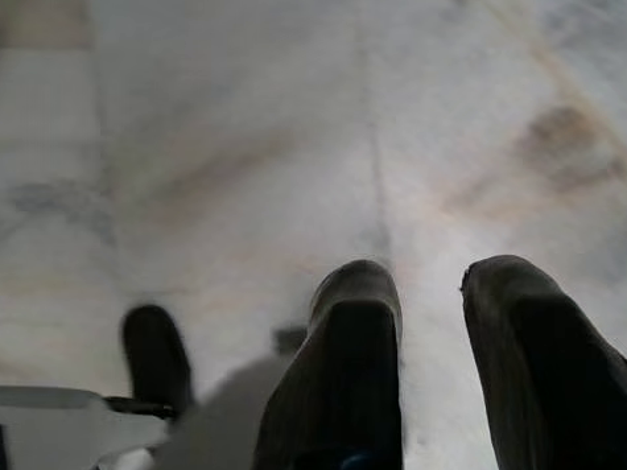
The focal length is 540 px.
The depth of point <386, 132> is 62.2 cm.
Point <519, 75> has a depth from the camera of 60.0 cm.
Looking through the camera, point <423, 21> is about 61.4 cm away.
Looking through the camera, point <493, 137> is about 60.6 cm away.
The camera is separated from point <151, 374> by 63.3 cm.
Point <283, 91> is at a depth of 63.9 cm.
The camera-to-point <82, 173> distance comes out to 68.0 cm.
